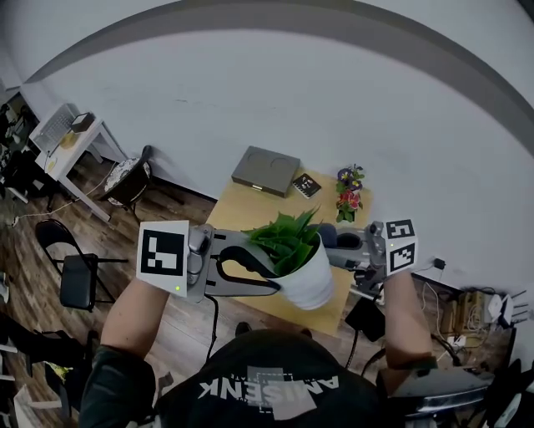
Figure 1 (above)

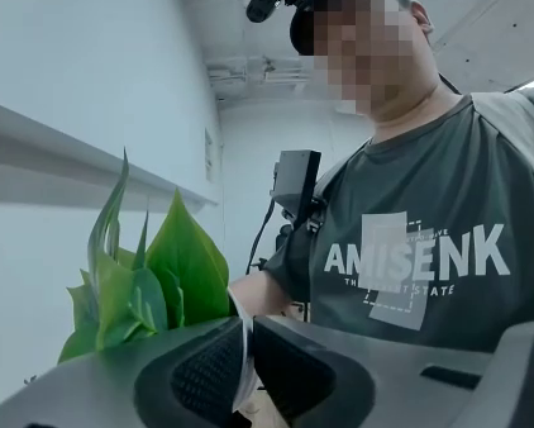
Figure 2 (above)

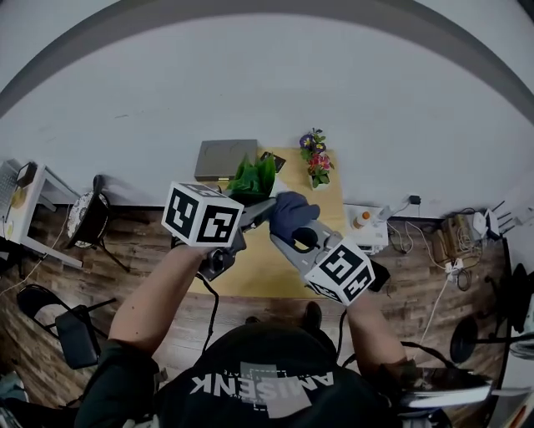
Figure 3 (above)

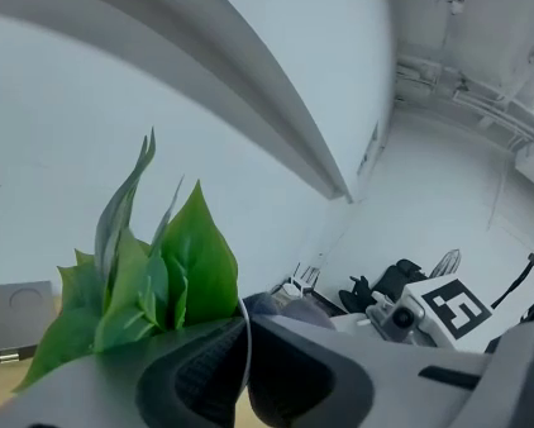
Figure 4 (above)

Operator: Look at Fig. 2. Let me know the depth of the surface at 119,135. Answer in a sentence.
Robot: It's roughly 19.6 inches from the lens.
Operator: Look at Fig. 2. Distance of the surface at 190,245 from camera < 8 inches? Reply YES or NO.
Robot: YES
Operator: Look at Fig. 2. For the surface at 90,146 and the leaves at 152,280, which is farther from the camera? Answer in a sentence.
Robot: The surface at 90,146 is further.
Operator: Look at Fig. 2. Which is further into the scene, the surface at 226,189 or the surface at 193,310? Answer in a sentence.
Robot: The surface at 226,189 is deeper.
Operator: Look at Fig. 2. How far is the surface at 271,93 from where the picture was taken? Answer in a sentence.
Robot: That's 100.2 inches.
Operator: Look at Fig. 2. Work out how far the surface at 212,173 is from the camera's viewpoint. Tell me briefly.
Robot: Somewhere near 82.3 inches.
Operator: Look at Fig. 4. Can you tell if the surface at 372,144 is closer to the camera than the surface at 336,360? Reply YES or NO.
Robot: NO
